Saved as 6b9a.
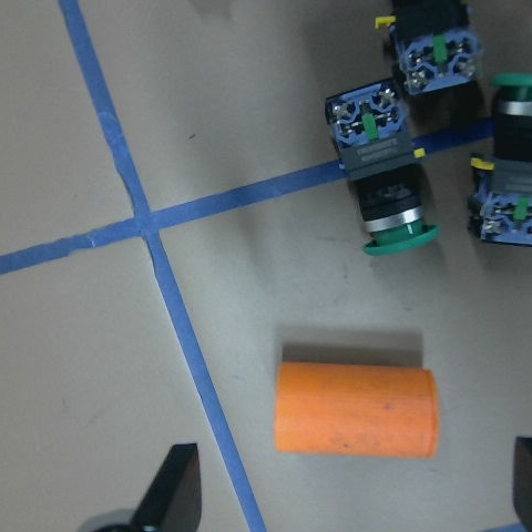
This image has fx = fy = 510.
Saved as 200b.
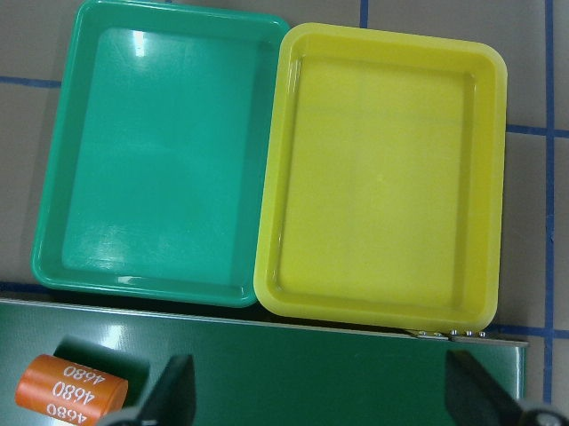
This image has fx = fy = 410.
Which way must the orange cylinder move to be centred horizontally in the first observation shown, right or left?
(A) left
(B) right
(A) left

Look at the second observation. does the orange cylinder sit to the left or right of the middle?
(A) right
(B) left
(B) left

